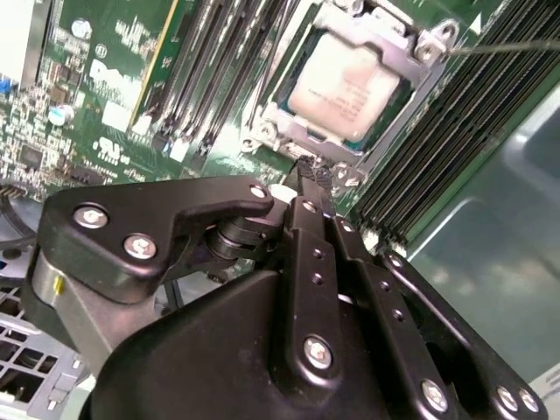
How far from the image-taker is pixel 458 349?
9.2 cm

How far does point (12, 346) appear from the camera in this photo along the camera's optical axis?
7.78 inches

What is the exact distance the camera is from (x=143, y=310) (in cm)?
7.1

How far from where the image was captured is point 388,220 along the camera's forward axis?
20.6cm

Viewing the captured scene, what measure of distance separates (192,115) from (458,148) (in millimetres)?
141

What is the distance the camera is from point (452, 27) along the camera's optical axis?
15.8 centimetres

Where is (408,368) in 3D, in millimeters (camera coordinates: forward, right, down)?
(68, 26, 32)

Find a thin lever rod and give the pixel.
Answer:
[507,47]

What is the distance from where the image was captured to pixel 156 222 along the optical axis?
7.9 centimetres

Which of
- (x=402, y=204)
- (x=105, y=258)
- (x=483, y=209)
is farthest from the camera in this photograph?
(x=402, y=204)

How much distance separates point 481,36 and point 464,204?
0.281ft

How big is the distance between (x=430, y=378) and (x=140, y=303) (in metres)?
0.061

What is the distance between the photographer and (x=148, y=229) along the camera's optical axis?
7.6 cm

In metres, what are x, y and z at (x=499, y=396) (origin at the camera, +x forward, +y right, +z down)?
(0.077, 0.050, 0.042)

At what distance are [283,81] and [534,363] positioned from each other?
15.5cm

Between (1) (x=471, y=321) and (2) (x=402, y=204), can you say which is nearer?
(1) (x=471, y=321)

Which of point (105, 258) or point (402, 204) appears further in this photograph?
point (402, 204)

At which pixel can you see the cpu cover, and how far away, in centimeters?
(418, 66), 16.1 centimeters

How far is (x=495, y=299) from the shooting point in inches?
5.96
